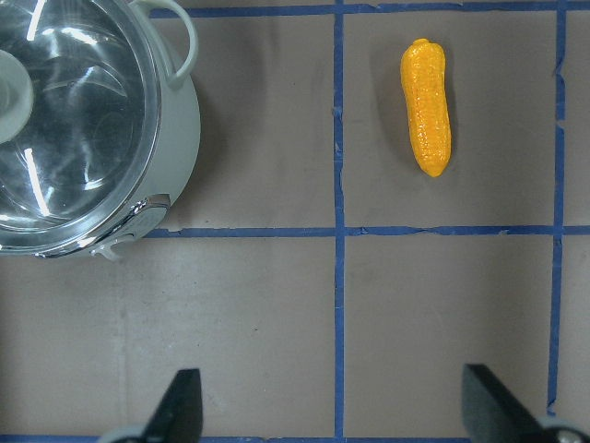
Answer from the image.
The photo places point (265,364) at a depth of 18.9 inches.
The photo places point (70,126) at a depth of 13.9 inches.
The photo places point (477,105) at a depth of 18.0 inches.
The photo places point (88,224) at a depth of 13.4 inches.
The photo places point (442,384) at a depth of 18.7 inches.
